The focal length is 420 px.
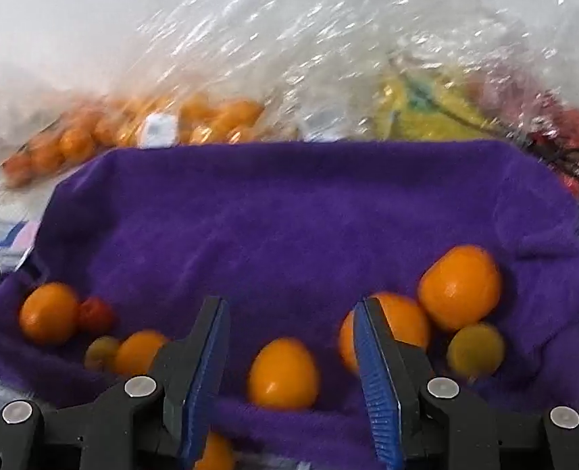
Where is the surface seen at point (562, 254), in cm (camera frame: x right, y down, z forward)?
(13.2, 1.2, 17.1)

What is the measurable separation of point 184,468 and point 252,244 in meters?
0.215

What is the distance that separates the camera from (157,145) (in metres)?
0.367

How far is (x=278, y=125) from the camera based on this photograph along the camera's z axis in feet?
1.070

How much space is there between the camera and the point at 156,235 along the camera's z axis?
301mm

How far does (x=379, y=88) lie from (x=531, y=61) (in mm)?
129

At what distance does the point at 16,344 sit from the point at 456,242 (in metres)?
0.276

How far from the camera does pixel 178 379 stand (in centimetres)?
8.3

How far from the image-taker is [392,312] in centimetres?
18.5

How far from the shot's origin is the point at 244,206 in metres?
0.310

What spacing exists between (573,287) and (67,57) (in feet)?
1.807

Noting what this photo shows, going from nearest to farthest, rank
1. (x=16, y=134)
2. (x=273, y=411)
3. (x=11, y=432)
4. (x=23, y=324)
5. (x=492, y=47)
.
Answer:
(x=11, y=432)
(x=273, y=411)
(x=23, y=324)
(x=492, y=47)
(x=16, y=134)

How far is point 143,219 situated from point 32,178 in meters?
0.207

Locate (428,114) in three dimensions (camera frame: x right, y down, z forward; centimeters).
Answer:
(10.9, -9.3, 30.3)

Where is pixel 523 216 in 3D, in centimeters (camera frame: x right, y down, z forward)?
(13.9, -0.9, 22.0)

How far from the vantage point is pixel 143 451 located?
6.7 centimetres

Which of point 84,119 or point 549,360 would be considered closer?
point 549,360

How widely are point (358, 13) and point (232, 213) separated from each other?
0.192 meters

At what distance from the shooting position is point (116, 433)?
0.065 metres

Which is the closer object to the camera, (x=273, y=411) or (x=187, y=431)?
(x=187, y=431)

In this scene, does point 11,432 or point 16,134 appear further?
point 16,134

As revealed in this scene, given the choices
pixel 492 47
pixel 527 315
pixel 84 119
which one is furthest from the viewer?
pixel 84 119

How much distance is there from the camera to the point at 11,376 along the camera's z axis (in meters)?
0.206
